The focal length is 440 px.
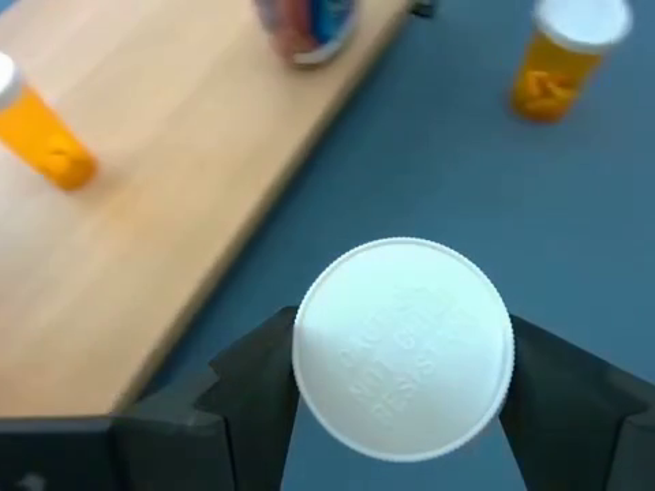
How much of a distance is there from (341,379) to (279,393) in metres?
0.01

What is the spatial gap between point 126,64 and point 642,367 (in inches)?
13.40

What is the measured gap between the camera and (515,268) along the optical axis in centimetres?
26.7

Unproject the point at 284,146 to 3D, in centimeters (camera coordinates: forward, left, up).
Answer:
(23.3, 2.2, 5.2)

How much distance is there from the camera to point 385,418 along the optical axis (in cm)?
8.0

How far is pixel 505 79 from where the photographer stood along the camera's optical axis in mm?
331

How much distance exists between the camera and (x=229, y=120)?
0.784ft

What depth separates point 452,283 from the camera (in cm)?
8.5

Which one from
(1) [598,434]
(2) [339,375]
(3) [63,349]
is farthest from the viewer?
(3) [63,349]

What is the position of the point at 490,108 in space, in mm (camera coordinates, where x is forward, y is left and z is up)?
(319, -120, 101)

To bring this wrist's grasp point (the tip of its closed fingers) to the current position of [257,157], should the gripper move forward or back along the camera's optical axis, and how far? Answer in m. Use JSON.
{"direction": "forward", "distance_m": 0.121}

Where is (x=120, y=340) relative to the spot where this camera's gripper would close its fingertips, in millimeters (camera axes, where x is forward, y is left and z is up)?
(85, 105, -20)

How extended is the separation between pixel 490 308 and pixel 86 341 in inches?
6.93

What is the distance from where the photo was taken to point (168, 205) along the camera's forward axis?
0.22 m

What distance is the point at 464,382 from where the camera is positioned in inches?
3.13

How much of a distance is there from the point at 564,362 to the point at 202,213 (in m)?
0.18

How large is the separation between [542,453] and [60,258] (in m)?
0.21

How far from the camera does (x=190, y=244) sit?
21.0 cm

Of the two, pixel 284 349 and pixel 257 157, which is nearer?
pixel 284 349

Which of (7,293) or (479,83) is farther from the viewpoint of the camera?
(479,83)

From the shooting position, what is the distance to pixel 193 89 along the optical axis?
9.71 inches

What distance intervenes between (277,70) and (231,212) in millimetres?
95

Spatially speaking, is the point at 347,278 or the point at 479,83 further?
the point at 479,83

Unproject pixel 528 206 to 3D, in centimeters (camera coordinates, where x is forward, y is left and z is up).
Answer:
(28.5, -13.3, 2.6)

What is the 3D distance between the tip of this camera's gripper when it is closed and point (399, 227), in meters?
0.17

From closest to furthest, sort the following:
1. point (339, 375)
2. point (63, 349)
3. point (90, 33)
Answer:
1. point (339, 375)
2. point (63, 349)
3. point (90, 33)

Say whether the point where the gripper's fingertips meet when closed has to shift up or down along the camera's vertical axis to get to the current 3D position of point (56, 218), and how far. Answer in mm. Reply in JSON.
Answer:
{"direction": "up", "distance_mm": 33}
